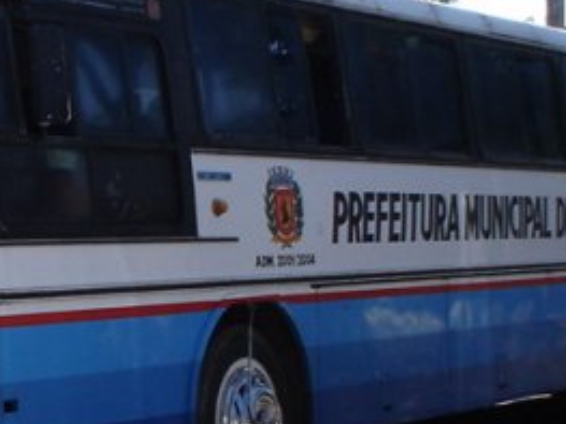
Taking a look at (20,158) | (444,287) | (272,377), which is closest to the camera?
(20,158)

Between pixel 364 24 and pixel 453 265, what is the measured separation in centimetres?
188

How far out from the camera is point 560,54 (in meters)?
13.2

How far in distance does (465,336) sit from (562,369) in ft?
5.72

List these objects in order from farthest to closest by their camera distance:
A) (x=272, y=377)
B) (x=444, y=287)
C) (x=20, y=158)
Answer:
(x=444, y=287)
(x=272, y=377)
(x=20, y=158)

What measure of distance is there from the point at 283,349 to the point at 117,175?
6.17ft

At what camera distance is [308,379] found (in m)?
9.44

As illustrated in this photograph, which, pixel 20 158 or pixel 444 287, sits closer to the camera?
pixel 20 158

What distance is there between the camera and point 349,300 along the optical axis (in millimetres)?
9927

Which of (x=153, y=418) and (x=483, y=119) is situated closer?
(x=153, y=418)

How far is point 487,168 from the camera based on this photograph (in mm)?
11771

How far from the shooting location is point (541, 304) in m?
12.4

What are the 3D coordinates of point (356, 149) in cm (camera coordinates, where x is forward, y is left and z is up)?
(1017, -48, 41)

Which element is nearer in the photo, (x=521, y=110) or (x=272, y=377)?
(x=272, y=377)

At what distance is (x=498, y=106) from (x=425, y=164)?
142 cm

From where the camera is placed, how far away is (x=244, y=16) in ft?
30.8

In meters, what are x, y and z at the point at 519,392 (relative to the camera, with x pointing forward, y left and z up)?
(11.98, -1.81, -1.39)

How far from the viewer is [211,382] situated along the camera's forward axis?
8.68m

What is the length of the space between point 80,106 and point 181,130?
0.80 meters

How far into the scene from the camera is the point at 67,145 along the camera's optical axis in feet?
25.5

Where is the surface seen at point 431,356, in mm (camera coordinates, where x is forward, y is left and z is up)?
(10772, -1025, -1000)

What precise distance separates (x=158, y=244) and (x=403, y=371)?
109 inches

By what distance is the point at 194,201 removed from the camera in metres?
8.62
